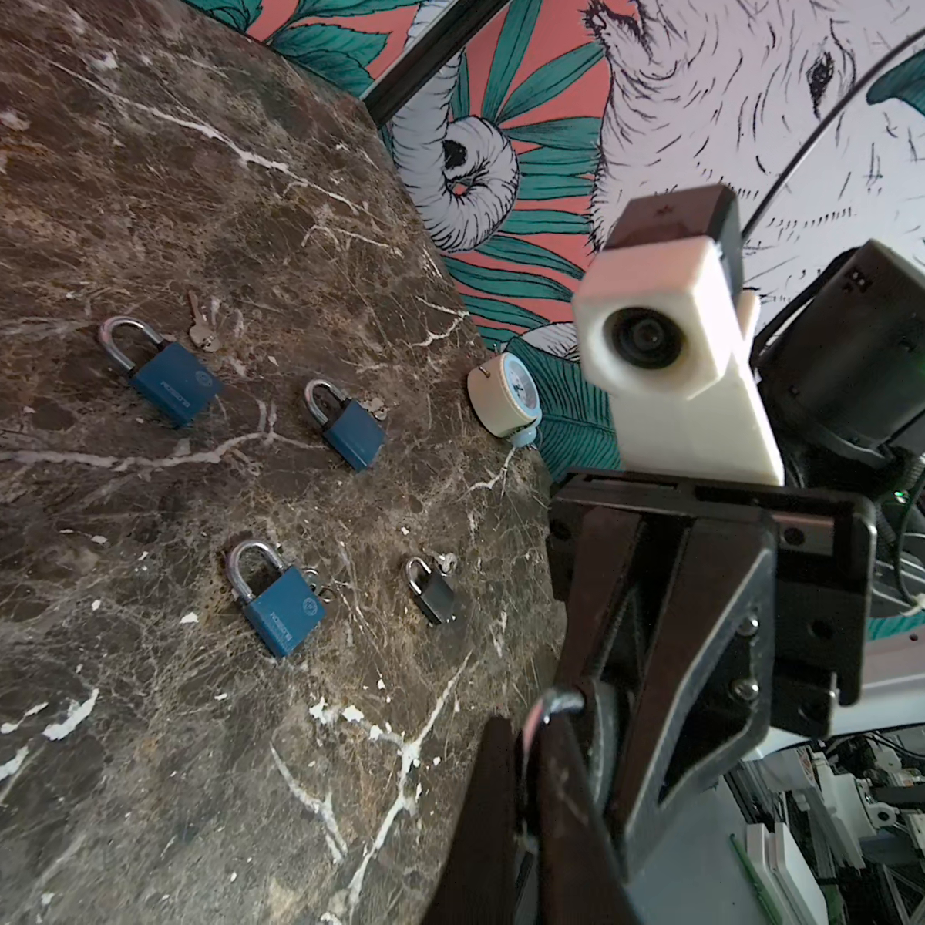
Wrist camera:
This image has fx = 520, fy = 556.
Operator: How far should the end effector advance along its axis to be level with the grey padlock at 434,595?
Robot: Approximately 259 millimeters.
Operator: can u tell if the grey padlock at 434,595 is left or right of gripper
Robot: It's left for the grey padlock at 434,595.
Operator: Is the blue padlock at 351,432 less than 670 millimeters from the gripper's fingertips?
Robot: yes
